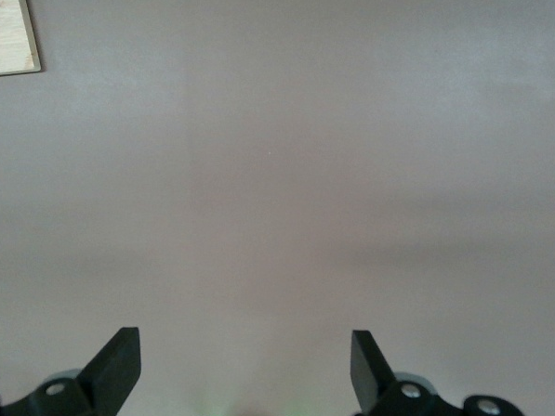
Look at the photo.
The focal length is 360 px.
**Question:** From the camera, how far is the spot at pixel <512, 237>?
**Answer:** 62.0 cm

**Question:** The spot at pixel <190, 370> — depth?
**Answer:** 67.9 cm

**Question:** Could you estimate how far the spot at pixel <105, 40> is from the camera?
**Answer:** 53.4 cm

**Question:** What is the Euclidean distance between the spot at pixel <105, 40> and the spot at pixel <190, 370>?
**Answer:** 58.7 cm

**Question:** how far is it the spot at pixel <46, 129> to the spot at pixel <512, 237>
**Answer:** 79.6 cm

